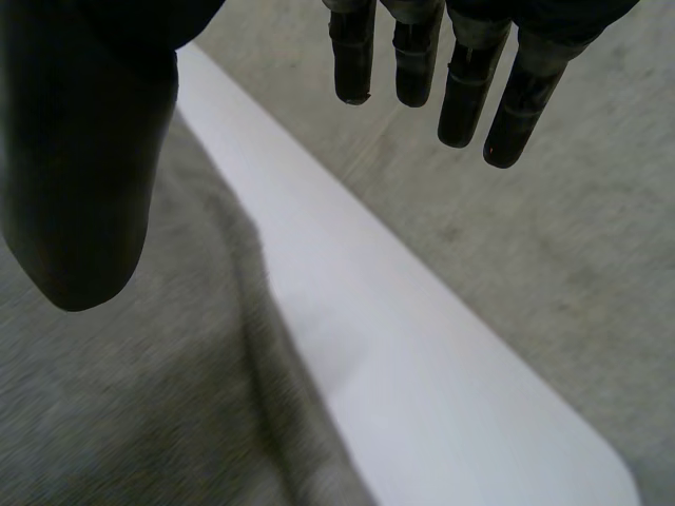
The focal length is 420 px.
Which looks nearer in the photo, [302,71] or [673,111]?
[673,111]

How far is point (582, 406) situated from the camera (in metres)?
0.65

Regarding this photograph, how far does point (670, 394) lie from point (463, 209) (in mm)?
396

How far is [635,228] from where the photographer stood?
57.2cm

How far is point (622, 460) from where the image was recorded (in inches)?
24.89

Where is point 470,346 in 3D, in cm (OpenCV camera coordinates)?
(20.0, 14.1, 60.6)

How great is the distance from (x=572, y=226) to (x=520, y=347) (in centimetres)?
21.2

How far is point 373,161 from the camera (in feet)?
2.40

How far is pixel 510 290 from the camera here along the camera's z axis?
0.67 meters

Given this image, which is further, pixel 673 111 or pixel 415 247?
pixel 415 247

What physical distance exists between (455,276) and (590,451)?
31.5 cm

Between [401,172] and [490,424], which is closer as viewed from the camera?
[490,424]

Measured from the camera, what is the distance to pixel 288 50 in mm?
763

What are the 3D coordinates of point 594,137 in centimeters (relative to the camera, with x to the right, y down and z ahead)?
(36.2, -15.6, 57.3)

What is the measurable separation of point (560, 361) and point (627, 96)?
0.40 metres

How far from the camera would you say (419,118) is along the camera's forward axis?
2.228 feet

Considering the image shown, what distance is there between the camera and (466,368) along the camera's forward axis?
561 millimetres
